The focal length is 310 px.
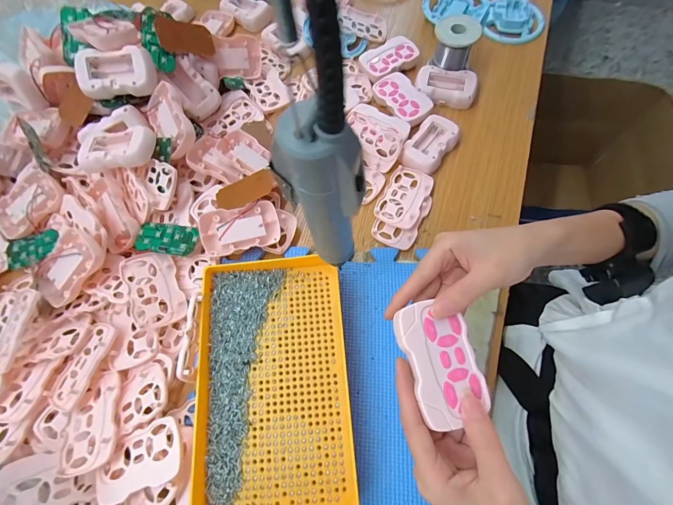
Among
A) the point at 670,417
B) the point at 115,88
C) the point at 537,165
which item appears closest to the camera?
the point at 670,417

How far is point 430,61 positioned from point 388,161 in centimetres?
19.3

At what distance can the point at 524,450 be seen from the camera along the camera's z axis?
1.040ft

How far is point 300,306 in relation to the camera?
0.35m

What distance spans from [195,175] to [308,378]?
288 millimetres

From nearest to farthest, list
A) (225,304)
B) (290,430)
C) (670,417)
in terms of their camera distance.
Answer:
(670,417), (290,430), (225,304)

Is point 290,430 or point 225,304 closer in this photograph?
point 290,430

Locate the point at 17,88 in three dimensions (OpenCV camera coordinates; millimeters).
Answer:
(-395, -203, 387)

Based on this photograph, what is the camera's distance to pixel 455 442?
9.16 inches

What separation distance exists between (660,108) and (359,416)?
49.56 inches

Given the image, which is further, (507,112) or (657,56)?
(657,56)

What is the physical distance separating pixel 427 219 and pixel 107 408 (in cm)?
41.0

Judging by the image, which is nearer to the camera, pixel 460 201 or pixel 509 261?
pixel 509 261

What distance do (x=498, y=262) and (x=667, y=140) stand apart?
1125 millimetres

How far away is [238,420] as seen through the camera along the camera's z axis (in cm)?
31.1

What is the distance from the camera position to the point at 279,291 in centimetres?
35.8

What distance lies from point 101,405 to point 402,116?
49.2cm

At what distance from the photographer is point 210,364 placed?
324 millimetres

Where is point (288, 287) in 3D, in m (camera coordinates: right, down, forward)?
(-0.055, 0.040, 0.360)

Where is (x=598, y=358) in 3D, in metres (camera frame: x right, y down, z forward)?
(0.206, 0.083, 0.246)

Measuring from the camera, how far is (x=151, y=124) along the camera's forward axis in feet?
1.30

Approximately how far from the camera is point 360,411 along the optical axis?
0.32 m

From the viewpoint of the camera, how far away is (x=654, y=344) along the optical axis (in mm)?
210
